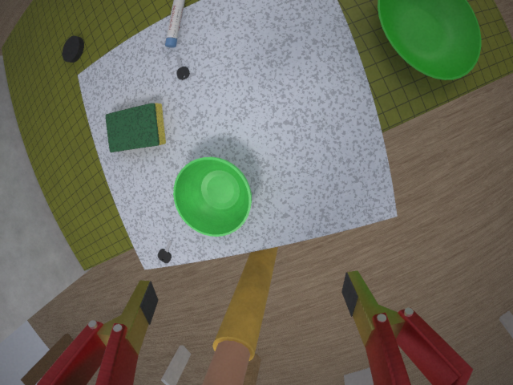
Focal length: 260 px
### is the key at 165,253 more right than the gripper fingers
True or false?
false

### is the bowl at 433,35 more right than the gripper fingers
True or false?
true

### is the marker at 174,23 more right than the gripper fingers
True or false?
false

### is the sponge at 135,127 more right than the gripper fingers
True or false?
false

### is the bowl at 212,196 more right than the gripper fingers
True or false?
false

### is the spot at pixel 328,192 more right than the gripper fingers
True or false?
true

